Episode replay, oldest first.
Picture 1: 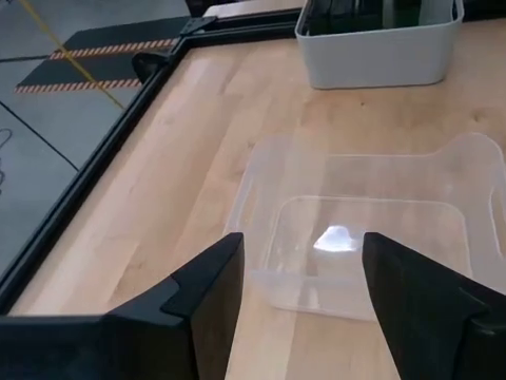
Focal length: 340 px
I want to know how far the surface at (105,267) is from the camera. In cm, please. 37 centimetres
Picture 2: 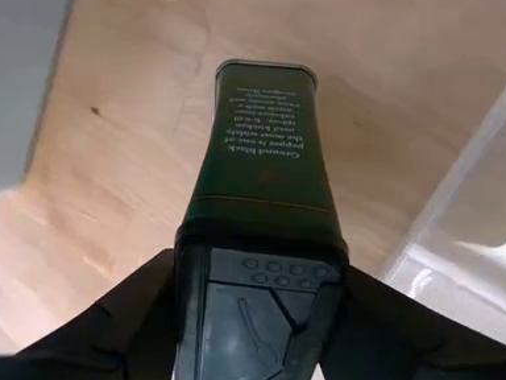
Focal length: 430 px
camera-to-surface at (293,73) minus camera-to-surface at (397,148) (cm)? -3 centimetres
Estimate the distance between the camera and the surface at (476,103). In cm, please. 15 centimetres
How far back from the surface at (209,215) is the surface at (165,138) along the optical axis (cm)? 12 centimetres
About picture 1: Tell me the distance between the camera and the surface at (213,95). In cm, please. 54 centimetres
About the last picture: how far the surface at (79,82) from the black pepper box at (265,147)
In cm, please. 15 centimetres
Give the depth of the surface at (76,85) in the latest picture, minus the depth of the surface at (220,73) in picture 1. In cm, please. -36 centimetres
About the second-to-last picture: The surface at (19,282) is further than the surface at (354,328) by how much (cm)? 11 centimetres
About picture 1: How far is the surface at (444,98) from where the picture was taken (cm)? 40 centimetres
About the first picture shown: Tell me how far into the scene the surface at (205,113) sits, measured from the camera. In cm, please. 51 centimetres
